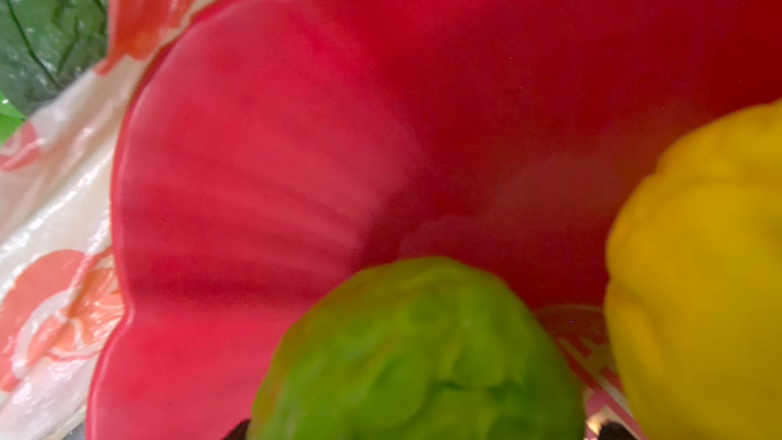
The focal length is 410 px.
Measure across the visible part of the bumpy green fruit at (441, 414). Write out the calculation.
Real span ≈ 6.5 cm
Endpoints: (252, 414), (583, 414)
Apparent span = 583 - 252 = 331 px
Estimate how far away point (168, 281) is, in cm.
10.6
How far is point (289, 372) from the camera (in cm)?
7.7
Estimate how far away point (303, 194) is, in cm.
11.2
